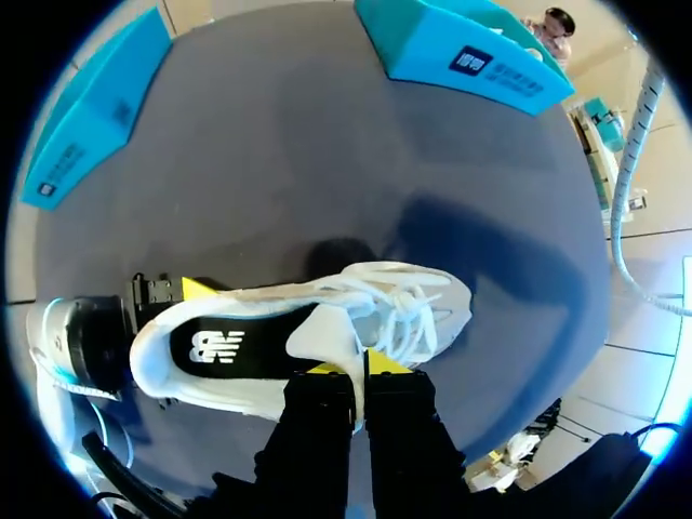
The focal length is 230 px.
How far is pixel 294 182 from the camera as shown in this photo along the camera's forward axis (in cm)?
21.6

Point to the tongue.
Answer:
(322, 334)

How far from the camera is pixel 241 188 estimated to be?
0.672 ft

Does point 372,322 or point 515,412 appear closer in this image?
point 372,322

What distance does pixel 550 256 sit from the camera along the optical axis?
0.292 metres

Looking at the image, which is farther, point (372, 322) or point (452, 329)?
point (452, 329)

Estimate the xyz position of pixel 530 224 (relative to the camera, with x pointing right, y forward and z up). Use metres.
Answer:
(0.265, 0.281, 0.065)

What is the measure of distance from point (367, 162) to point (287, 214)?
0.103 m

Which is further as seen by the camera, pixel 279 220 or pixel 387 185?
pixel 387 185

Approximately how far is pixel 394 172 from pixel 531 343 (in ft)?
1.097

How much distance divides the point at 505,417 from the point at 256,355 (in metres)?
0.398

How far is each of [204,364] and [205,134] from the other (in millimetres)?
255

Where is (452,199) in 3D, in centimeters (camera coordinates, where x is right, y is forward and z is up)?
(11.0, 25.1, 8.0)

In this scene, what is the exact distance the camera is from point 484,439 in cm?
25.9

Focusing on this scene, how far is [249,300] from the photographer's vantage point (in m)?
0.167

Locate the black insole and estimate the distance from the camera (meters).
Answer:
(222, 346), 0.163 meters

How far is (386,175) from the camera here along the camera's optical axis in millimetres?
236

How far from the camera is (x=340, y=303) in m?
0.140

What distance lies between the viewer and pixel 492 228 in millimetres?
263
